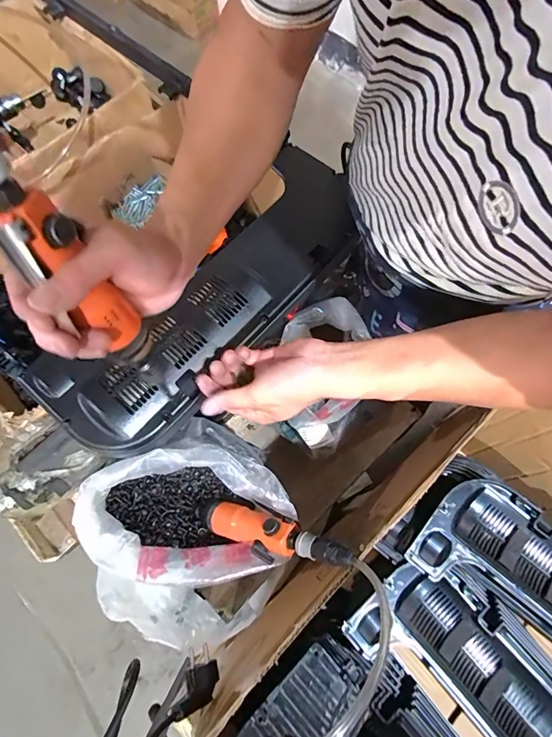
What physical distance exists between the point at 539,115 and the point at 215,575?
49.0 cm

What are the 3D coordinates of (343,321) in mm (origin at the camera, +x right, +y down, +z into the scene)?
(129, -89, 771)

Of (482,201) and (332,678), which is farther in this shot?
(332,678)

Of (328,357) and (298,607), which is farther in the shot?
(298,607)

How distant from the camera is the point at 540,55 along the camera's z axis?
0.18 meters

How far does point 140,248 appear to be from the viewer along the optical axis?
0.865 feet

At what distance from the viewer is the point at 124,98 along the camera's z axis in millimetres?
708

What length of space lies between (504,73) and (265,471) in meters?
0.45

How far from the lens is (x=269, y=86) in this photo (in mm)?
343

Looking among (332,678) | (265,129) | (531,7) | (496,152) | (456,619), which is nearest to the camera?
(531,7)

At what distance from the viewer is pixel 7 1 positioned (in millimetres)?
756

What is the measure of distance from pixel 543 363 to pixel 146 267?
0.32 metres

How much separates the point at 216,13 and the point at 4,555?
2752mm

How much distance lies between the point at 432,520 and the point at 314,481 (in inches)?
10.80

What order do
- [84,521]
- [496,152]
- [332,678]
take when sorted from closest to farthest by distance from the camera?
[496,152], [332,678], [84,521]

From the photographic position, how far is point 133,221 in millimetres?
731

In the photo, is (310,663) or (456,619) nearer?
(310,663)

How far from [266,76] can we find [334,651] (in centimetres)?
62.0

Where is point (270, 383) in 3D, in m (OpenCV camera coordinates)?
(-0.005, 0.014, 0.387)

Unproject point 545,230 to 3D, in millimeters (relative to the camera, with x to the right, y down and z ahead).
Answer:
(147, -75, 221)

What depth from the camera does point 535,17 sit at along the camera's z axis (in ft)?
0.57

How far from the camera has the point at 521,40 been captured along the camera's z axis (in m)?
0.18

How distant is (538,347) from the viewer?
13.28 inches
